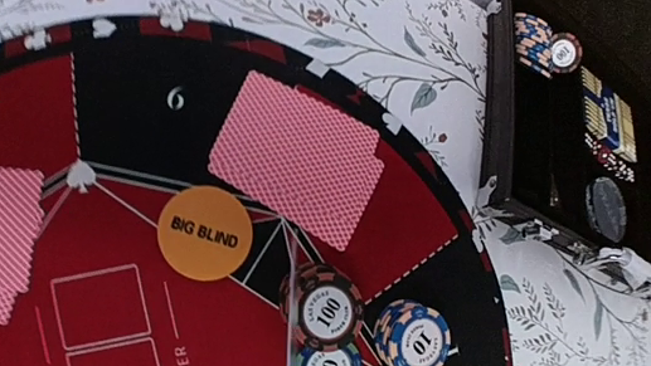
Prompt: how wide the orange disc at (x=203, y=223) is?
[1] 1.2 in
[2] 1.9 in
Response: [2] 1.9 in

